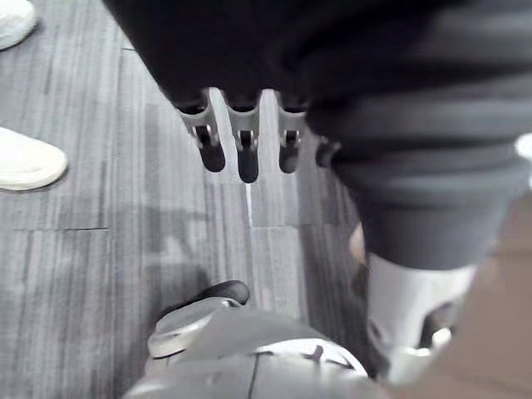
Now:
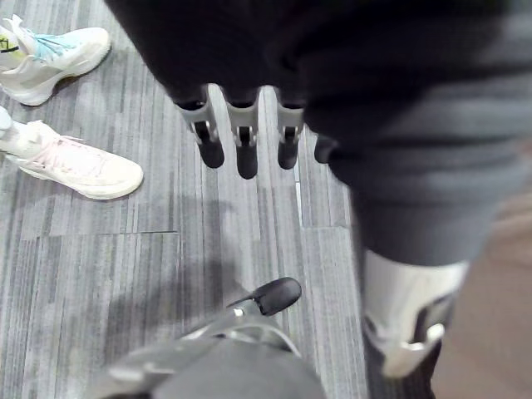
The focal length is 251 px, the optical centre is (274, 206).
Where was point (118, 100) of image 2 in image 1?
[43, 81]
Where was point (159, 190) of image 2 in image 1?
[87, 182]
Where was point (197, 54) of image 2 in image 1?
on the gripper
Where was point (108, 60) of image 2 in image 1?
[33, 36]
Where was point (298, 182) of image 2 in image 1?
hidden
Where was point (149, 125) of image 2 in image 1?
[80, 109]
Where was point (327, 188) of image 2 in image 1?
[277, 187]
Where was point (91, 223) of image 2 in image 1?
[1, 218]
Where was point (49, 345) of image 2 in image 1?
out of view
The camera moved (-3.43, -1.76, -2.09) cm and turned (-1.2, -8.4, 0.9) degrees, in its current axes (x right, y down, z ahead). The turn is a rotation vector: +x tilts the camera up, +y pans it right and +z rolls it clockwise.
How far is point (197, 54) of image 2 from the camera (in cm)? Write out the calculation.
In image 1: it moves with the camera, so can't triangulate
Depth: about 7.0 cm
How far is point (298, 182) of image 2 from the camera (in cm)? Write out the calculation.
In image 1: hidden, so can't triangulate
Depth: about 62.1 cm
